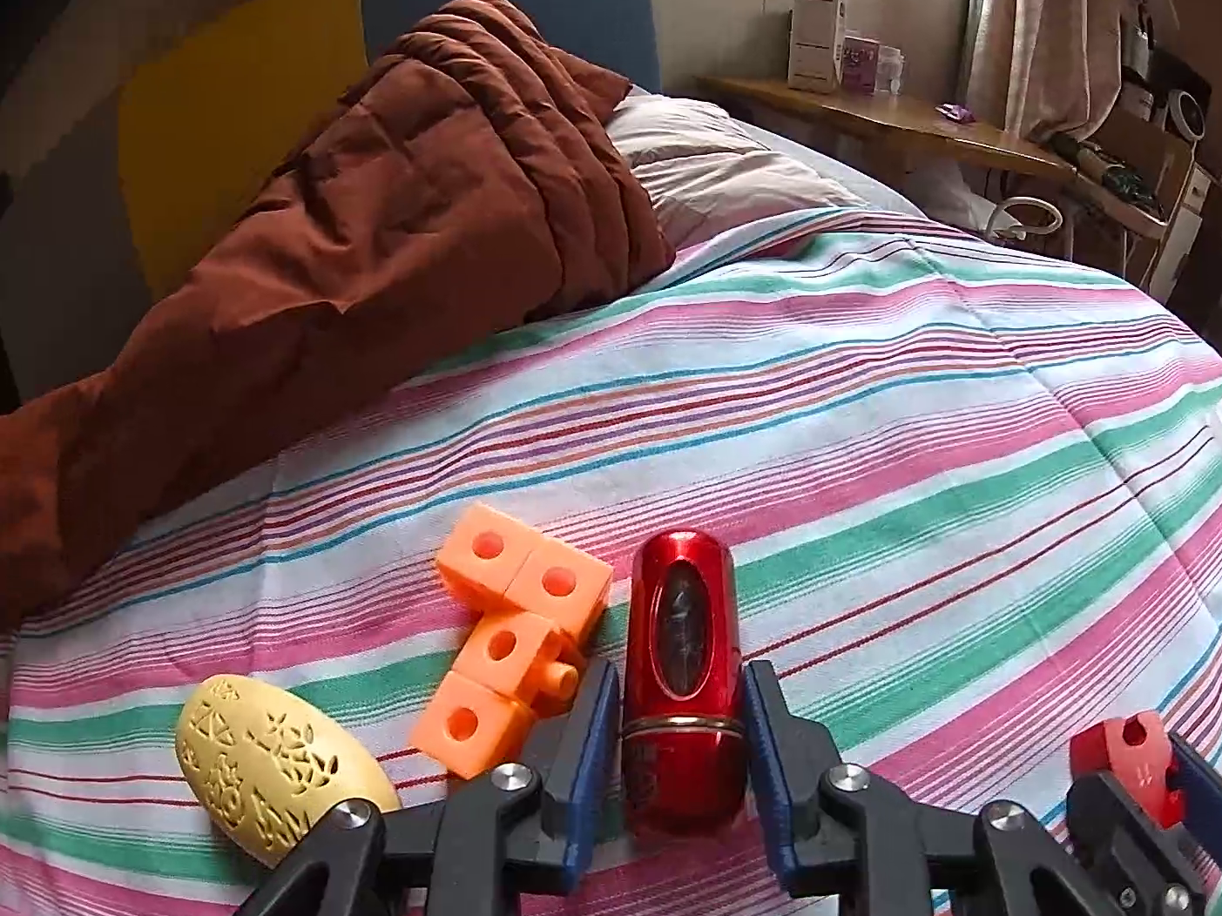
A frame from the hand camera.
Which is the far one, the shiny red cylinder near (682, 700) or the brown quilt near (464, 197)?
the brown quilt
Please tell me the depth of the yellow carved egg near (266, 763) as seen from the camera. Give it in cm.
8.3 cm
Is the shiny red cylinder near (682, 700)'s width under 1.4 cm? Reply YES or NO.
NO
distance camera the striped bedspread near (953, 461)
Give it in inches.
6.6 in
